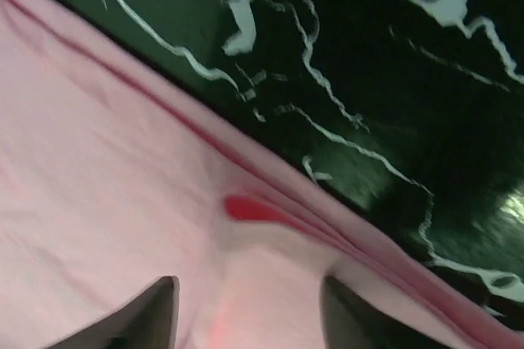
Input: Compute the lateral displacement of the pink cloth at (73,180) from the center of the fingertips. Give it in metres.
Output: left 0.083
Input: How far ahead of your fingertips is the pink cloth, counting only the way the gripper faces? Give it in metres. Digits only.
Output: 0.064
